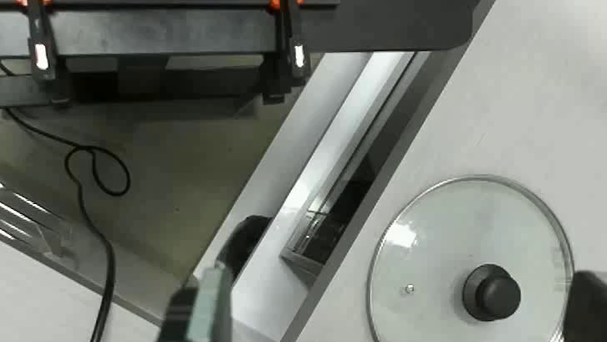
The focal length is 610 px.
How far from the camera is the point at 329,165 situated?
106.2 centimetres

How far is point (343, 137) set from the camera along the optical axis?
3.459 ft

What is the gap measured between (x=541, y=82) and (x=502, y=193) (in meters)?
0.13

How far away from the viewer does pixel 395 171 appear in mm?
650

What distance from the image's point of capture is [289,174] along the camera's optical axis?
1348 millimetres

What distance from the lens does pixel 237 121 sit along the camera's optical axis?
1.60 metres

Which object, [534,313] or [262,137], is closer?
[534,313]

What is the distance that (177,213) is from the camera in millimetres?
1559

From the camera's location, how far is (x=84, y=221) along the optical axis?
4.824 feet

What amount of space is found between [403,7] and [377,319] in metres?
0.32

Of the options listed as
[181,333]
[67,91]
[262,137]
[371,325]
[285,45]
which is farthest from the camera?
[262,137]

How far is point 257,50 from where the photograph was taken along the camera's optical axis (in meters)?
0.57

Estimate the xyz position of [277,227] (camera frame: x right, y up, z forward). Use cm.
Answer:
(-4.5, -10.1, 107.7)

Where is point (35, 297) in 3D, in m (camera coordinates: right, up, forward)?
(-0.243, -0.114, 0.541)

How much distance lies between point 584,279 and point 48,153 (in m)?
1.49

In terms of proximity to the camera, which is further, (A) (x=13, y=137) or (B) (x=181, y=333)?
(A) (x=13, y=137)

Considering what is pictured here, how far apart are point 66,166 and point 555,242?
1.17 metres

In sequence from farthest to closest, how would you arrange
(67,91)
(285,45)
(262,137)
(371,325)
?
(262,137)
(67,91)
(371,325)
(285,45)

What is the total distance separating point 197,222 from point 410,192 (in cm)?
100.5

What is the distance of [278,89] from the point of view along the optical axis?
1.959 ft

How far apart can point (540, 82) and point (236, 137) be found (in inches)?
39.82

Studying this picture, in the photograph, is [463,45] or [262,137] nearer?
[463,45]

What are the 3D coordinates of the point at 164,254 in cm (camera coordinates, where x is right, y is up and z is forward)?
(-35.7, -21.4, 154.6)
